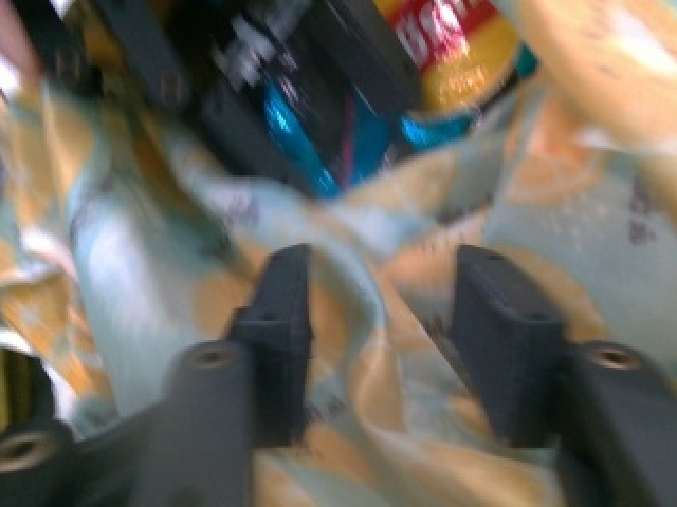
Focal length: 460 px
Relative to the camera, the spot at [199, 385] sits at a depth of 6.1 cm.
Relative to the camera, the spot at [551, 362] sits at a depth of 7.1 cm.
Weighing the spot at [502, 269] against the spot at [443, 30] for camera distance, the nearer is the spot at [502, 269].
